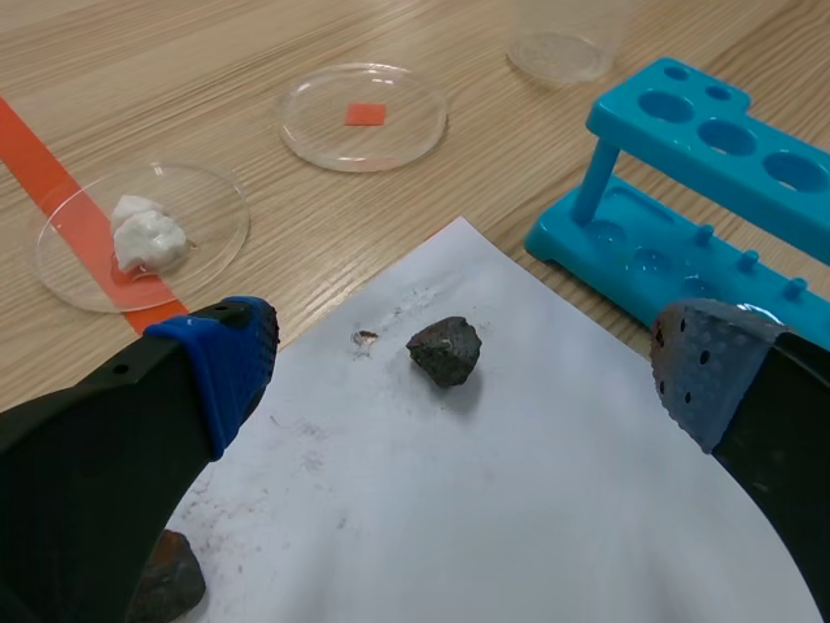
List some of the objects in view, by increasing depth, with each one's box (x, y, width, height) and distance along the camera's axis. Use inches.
- dark rock: [127, 531, 79, 92]; 5.4 in
- blue test tube rack: [525, 58, 305, 290]; 6.4 in
- white paper sheet: [171, 221, 650, 402]; 6.7 in
- dark rock: [407, 317, 74, 70]; 6.9 in
- small brown fragment: [351, 330, 28, 18]; 7.8 in
- white cotton ball: [114, 210, 74, 63]; 8.2 in
- white cotton ball: [110, 195, 55, 37]; 8.6 in
- clear petri dish: [31, 164, 218, 149]; 8.6 in
- orange tape strip: [0, 99, 188, 235]; 9.7 in
- clear petri dish: [279, 64, 168, 107]; 11.0 in
- small orange tape piece: [345, 103, 41, 23]; 11.1 in
- clear plastic cup: [508, 0, 126, 83]; 11.6 in

